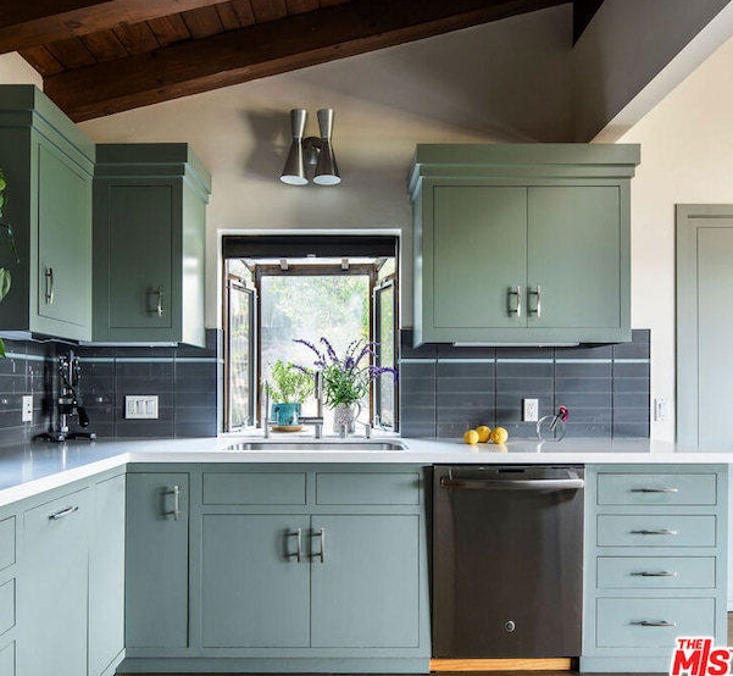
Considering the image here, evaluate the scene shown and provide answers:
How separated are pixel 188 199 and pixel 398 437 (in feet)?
4.77

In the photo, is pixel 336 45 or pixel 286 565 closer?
pixel 286 565

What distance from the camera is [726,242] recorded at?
326cm

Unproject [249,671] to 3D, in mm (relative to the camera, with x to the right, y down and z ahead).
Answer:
(-455, 1296, 2609)

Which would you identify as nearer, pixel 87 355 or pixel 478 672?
pixel 478 672

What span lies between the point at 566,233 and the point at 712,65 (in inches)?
50.2

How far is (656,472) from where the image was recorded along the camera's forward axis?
2.59 m

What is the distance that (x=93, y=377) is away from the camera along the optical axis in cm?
319

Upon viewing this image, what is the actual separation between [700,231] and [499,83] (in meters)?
1.22

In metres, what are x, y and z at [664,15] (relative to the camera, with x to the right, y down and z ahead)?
(1.04, -1.13, 2.35)

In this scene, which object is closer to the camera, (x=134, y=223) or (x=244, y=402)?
(x=134, y=223)

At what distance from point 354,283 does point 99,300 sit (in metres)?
1.34

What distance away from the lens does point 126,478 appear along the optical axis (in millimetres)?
2579

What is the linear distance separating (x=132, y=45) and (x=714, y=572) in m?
3.27

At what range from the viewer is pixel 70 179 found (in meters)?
2.65

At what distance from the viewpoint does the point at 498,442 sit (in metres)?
2.89

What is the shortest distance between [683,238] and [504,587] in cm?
187

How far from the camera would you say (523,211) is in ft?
9.52

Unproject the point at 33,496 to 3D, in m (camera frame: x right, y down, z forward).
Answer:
(-0.93, 0.44, 1.86)

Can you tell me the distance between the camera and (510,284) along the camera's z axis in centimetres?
290

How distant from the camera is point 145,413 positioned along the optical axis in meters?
3.18
